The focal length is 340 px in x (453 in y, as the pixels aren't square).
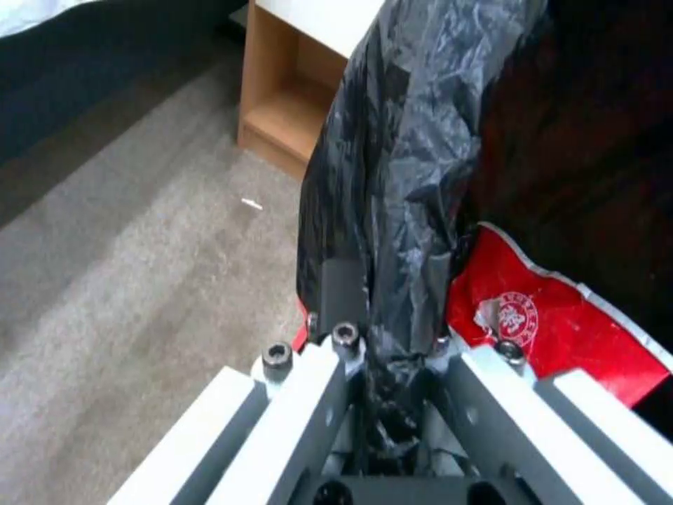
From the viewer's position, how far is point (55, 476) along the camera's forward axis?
442mm

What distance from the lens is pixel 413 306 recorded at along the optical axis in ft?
0.279

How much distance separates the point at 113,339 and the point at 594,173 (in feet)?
2.111

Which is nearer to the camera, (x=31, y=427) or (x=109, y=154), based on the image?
(x=31, y=427)

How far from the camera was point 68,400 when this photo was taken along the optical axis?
49.1cm

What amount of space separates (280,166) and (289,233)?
0.169m

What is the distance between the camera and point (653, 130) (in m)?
0.182

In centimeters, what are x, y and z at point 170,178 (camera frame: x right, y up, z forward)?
(-37.1, 12.4, 76.8)

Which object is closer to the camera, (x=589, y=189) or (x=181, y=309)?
(x=589, y=189)

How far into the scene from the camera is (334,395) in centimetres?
8.1

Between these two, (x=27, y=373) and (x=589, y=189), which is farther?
(x=27, y=373)

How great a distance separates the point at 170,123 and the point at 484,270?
2.730ft

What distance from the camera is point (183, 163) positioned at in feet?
2.632

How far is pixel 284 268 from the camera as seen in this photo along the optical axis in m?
0.734

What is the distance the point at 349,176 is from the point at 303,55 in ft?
3.322

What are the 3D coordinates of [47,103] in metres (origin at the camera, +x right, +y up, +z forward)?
(-0.395, 0.153, 0.466)

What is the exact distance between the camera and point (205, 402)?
75mm

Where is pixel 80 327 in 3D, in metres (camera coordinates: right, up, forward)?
(-0.410, -0.093, 0.548)

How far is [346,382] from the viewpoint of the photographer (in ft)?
0.285

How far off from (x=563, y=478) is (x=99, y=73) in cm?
66.4

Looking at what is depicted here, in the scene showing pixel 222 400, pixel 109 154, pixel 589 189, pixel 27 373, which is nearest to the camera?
pixel 222 400

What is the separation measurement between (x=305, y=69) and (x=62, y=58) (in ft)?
2.276

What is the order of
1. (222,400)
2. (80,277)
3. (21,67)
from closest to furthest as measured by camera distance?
(222,400), (21,67), (80,277)
